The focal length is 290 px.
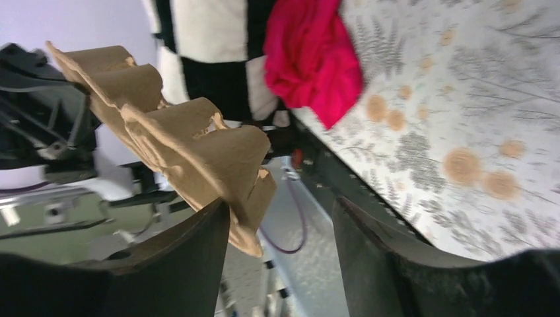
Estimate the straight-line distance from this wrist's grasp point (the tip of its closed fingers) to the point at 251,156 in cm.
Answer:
2.9

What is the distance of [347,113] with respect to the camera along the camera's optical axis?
1.566ft

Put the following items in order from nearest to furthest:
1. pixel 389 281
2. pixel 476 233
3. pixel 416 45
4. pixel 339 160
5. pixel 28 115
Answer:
pixel 389 281
pixel 28 115
pixel 476 233
pixel 416 45
pixel 339 160

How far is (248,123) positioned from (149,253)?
1.870 ft

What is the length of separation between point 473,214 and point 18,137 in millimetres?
517

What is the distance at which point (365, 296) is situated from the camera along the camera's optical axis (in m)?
0.089

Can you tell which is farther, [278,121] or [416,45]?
[278,121]

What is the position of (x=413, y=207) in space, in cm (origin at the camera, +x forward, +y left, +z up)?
(38.1, -17.5, -6.1)

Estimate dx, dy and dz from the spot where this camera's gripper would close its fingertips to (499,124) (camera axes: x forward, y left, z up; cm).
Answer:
(12.4, -21.1, 5.4)

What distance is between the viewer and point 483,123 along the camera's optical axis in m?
0.288

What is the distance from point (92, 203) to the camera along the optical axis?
2.810ft

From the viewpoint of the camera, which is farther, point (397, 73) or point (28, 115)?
point (397, 73)

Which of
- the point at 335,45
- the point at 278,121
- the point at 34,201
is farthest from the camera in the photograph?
the point at 34,201

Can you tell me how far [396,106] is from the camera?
38.3 cm

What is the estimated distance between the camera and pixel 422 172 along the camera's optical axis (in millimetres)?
362

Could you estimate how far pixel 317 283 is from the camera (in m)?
0.655

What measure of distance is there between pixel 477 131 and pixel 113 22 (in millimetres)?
745

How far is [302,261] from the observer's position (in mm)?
712

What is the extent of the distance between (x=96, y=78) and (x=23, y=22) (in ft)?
2.042

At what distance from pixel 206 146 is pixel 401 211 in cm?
33.7

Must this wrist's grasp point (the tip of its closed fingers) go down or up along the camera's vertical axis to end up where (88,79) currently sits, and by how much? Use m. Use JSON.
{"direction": "up", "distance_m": 0.072}

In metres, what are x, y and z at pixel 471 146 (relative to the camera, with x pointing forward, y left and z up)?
(0.301, -0.201, 0.016)

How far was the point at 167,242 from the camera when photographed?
8.2 centimetres

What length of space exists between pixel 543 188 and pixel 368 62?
26.0 centimetres

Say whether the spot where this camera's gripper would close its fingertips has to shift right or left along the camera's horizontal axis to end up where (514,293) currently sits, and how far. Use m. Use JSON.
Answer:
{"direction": "right", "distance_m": 0.030}

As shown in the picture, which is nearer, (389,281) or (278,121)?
(389,281)

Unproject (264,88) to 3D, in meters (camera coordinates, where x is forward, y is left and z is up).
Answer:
(0.602, 0.038, 0.155)
